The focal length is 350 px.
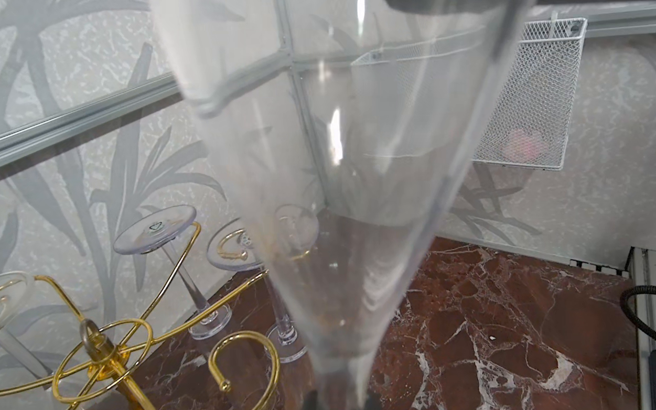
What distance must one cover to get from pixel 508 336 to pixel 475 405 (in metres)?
0.123

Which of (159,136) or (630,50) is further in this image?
(159,136)

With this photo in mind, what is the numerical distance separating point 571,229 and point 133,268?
0.826 metres

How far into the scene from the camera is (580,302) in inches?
21.59

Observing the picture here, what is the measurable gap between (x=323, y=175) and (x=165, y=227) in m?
0.237

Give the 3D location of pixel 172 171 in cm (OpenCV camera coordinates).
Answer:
(-29.6, -5.9, 69.4)

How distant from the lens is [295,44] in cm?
13.0

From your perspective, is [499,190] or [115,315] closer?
[115,315]

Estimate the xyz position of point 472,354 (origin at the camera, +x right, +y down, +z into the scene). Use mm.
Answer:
(219, 211, 519)

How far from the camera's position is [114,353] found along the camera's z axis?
229mm

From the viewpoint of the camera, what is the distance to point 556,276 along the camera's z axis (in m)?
0.599

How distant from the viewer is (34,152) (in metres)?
0.483

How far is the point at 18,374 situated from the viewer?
538mm

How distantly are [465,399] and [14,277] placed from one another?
50.6 centimetres

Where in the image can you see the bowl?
[360,168]

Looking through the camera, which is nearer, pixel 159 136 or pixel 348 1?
pixel 348 1

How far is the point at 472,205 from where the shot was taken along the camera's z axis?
0.756 metres

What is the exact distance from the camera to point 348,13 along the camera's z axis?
0.119 meters
